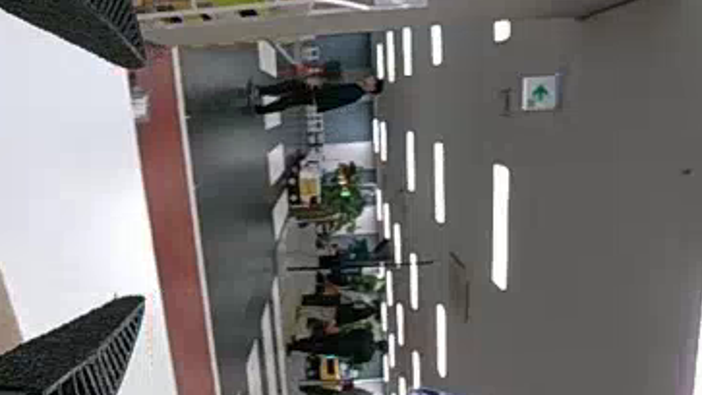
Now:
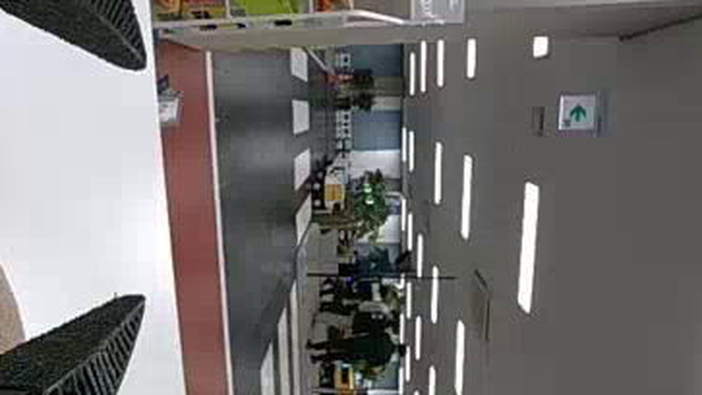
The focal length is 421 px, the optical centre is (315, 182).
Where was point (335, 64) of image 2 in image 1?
[303, 58]
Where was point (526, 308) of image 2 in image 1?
[502, 285]
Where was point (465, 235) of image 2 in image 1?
[440, 220]
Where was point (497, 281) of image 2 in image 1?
[473, 262]
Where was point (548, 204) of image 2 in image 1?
[518, 185]
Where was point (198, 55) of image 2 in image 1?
[164, 52]
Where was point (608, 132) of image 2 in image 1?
[569, 110]
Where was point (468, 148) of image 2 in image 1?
[440, 134]
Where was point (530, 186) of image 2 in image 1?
[499, 168]
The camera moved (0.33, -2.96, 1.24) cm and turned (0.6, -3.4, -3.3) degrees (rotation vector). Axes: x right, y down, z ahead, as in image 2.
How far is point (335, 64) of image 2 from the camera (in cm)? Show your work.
Match in image 1: (303, 58)
Lens distortion: small
Corrected for the turn = (303, 58) rotated by (-0.6, 3.4, 3.3) degrees = (335, 63)
Parallax in y = 63 − 64 = -1 px, too small to triangulate
Depth ≈ 964.8 cm
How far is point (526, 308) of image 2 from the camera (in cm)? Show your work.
Match in image 1: (502, 285)
Lens distortion: small
Corrected for the turn = (502, 285) rotated by (-0.6, 3.4, 3.3) degrees = (527, 304)
Parallax in y = 304 − 308 = -4 px, too small to triangulate
Depth ≈ 419.7 cm
